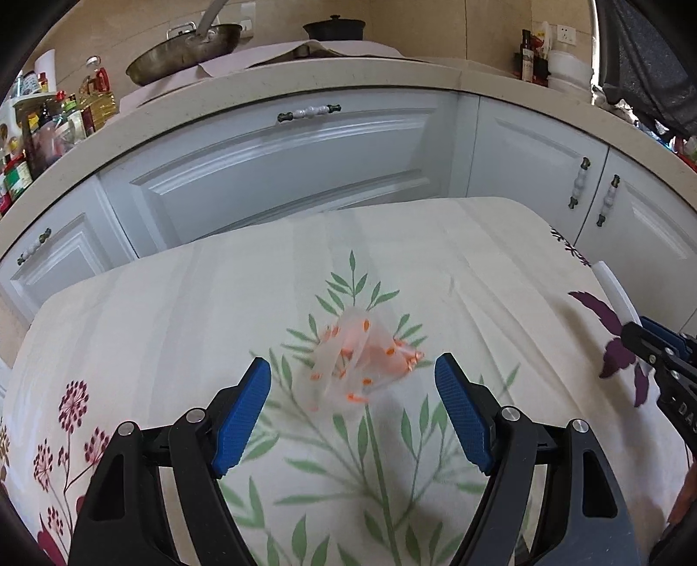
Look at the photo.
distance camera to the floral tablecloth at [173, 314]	180 mm
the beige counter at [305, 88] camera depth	354 mm
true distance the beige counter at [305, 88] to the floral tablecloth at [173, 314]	411 mm
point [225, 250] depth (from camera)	234 mm
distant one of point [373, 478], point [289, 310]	point [289, 310]
